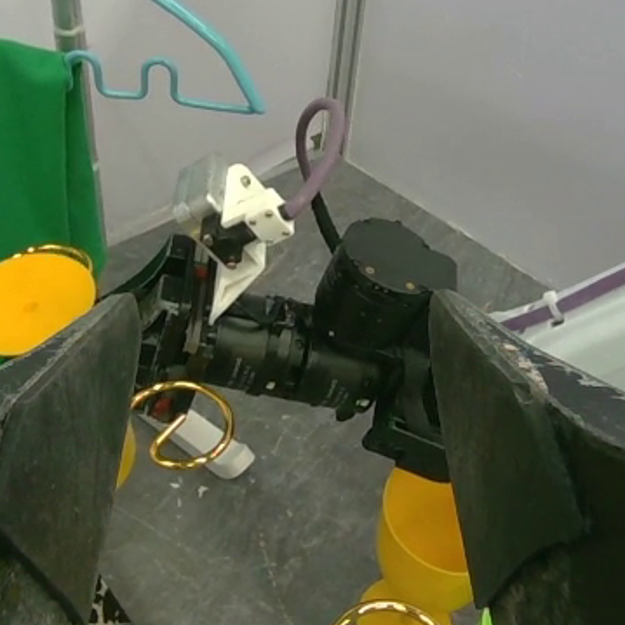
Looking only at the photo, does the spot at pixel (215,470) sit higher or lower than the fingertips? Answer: Lower
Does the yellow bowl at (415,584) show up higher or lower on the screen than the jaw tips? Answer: Lower
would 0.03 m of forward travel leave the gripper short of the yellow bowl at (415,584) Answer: No
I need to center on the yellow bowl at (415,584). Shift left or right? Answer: Right
